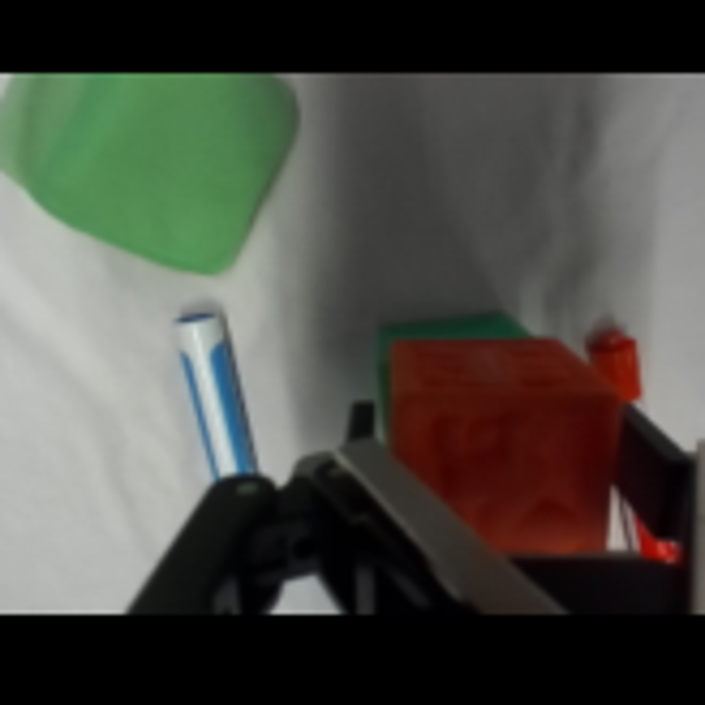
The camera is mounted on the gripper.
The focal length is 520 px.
the small orange-red cube at (500, 440) or pixel (677, 393) nearer to camera
Tell me briefly. -> The small orange-red cube at (500, 440).
Say which is more distant from the camera: pixel (664, 346) or pixel (401, 414). Answer in a sentence. -> Pixel (664, 346) is deeper.
Please compare pixel (591, 436) and pixel (53, 281) and say which is nearer to the camera. Tell me briefly. -> Pixel (591, 436).
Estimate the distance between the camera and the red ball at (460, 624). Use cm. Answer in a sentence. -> This image doesn't seem to have a red ball in it.
